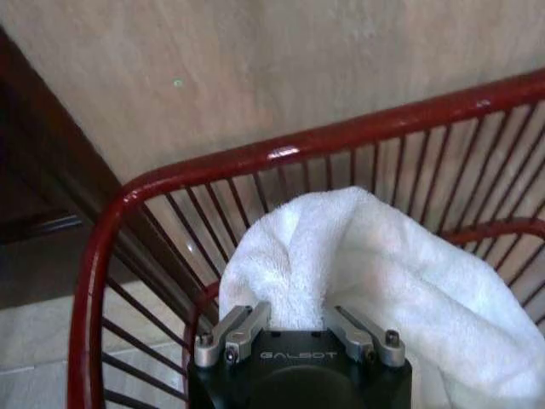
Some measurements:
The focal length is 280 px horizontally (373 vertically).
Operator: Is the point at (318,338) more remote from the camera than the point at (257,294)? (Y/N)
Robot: N.
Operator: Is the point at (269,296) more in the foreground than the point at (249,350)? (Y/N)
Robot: N.
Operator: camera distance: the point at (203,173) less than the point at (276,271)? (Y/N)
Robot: N.
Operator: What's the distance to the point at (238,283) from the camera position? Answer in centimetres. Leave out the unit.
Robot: 18.8
